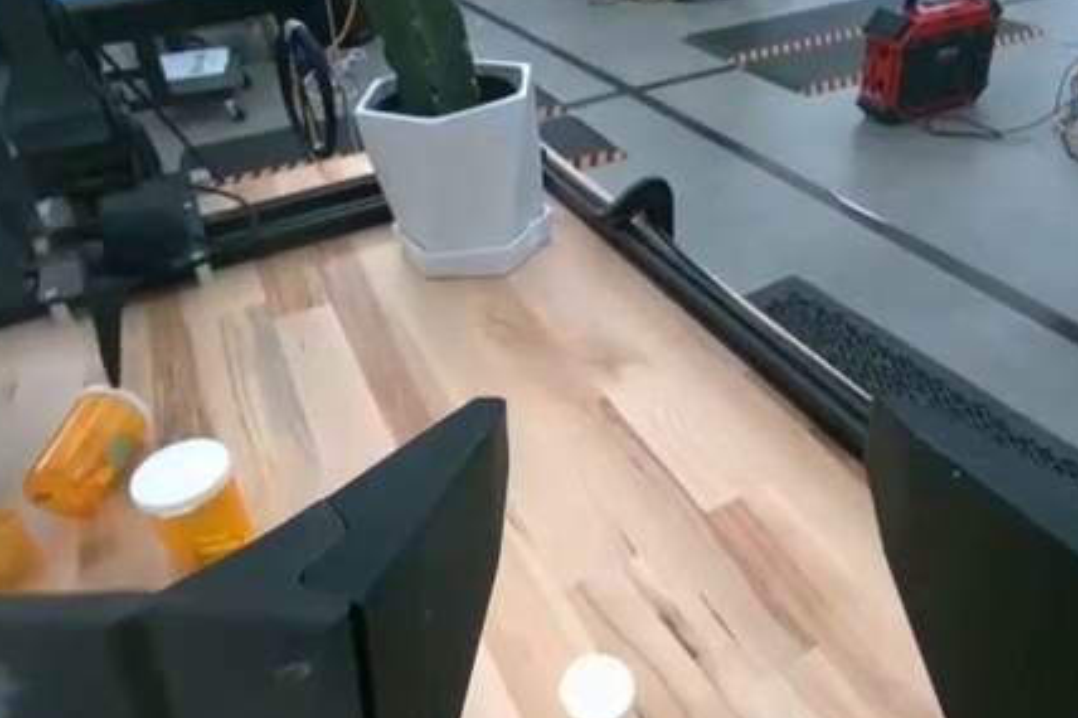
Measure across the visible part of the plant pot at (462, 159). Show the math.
Real size ≈ 12.7 cm
Opposite edges: (380, 185), (539, 161)
Size in the image = sqrt((539 - 380)^2 + (185 - 161)^2) = 161 px
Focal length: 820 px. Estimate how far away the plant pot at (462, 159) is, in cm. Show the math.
Depth = focal length * real size / size in the image = 820 * 12.7 / 161 = 64.7 cm
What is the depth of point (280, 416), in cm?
53.1
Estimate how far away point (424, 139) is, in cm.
59.6
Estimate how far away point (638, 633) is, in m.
0.381
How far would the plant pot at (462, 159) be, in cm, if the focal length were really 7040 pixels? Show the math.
Depth = focal length * real size / size in the image = 7040 * 12.7 / 161 = 555.3 cm
